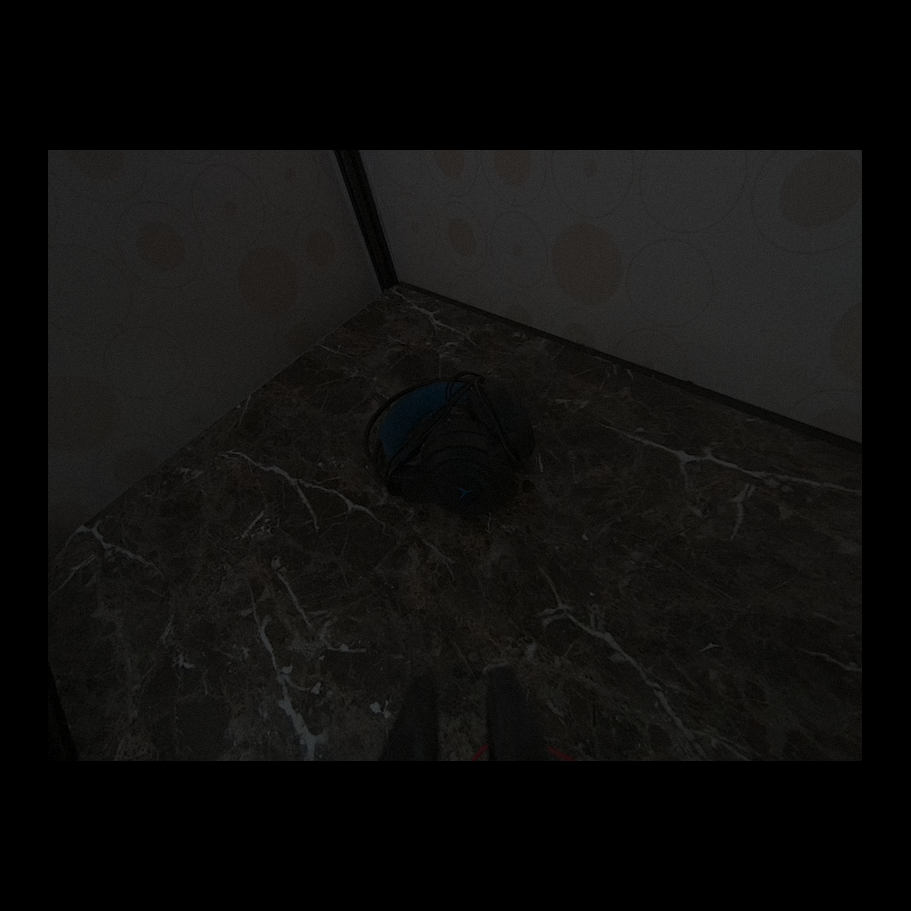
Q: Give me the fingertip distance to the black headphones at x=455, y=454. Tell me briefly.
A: 31.9 centimeters, roughly.
